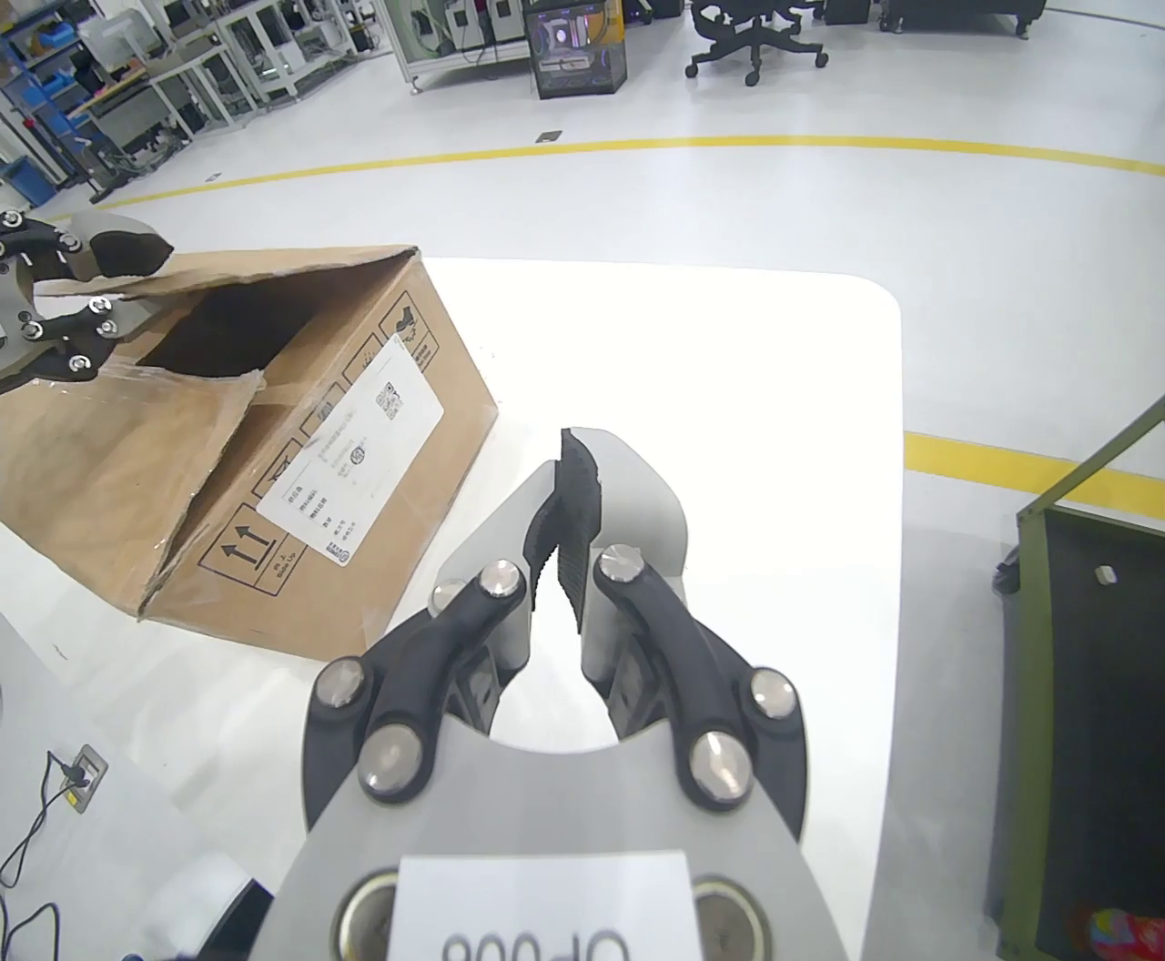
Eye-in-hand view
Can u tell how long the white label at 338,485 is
about 12.5cm
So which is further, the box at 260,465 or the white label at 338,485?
the white label
